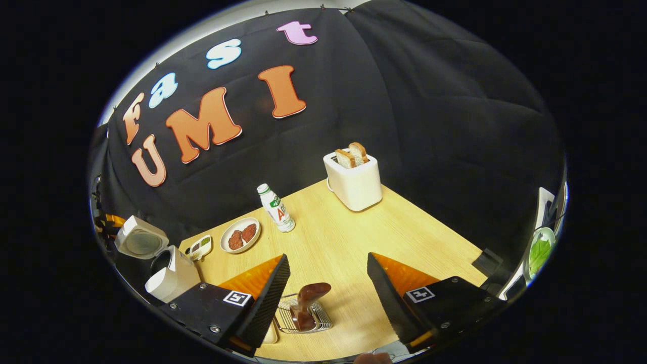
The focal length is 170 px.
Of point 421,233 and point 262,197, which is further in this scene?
point 262,197

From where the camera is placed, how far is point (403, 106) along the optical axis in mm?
662

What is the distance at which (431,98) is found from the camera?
498 mm

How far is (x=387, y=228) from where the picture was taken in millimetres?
382

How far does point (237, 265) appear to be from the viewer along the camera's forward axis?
1.375 ft

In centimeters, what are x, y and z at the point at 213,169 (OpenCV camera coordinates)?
(-53.4, -8.9, 63.9)

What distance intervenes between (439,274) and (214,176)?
92.0 centimetres

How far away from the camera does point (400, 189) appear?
1.002 metres

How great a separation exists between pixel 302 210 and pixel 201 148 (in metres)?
0.582

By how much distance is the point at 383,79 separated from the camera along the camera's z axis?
663 mm

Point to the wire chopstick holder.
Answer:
[303, 316]

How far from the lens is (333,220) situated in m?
0.490

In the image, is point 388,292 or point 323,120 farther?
point 323,120

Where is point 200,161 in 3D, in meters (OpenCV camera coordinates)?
(-0.597, -0.130, 0.597)

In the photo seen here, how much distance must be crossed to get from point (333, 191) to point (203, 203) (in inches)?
27.36

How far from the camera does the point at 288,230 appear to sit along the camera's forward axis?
504mm

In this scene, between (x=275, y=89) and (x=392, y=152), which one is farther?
(x=392, y=152)

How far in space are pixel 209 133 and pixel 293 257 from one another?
26.63 inches
